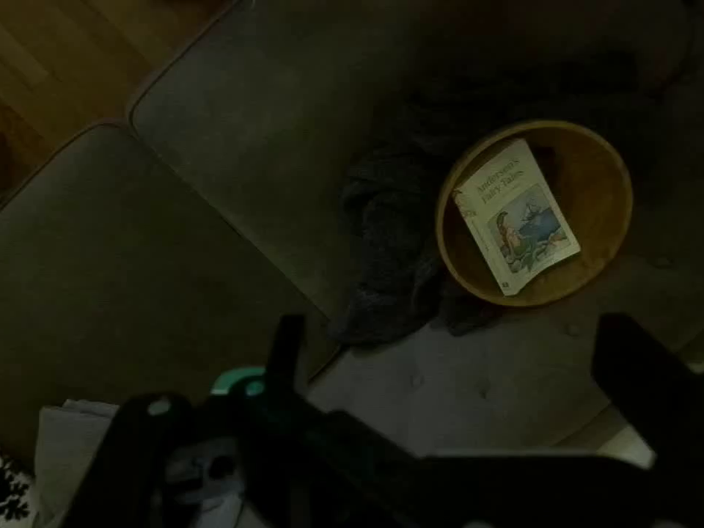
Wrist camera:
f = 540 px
Q: Please compare the spot at pixel 127,316 and the spot at pixel 547,120 and say which is nearer to the camera.
A: spot at pixel 547,120
Q: What's the distance between the bowl seen at 595,213 and the spot at pixel 127,316? Measure in meters. A rough figure will do.
A: 0.76
Q: How far away from the viewer does the spot at pixel 408,207 sit? Measure in meters. A rough figure will do.
A: 0.81
Q: The bowl seen at 595,213 closer than 1 m to the lens? Reply YES or NO.
A: YES.
Q: Which lies at the greater depth: the spot at pixel 80,39 or the spot at pixel 469,67?
A: spot at pixel 80,39
